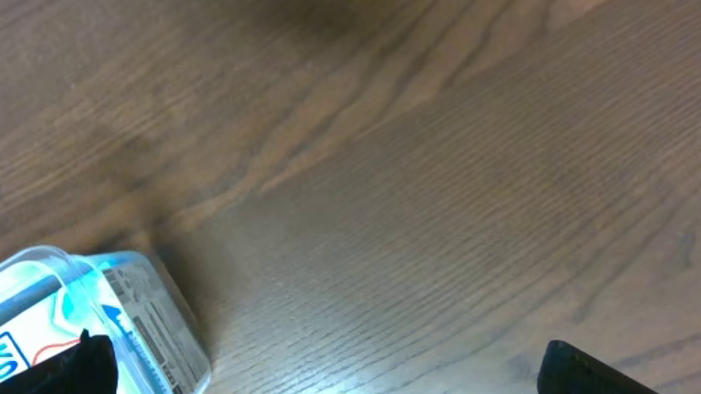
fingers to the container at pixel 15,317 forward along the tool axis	0.154m
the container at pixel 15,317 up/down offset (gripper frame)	0.106m down
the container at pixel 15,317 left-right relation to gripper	left
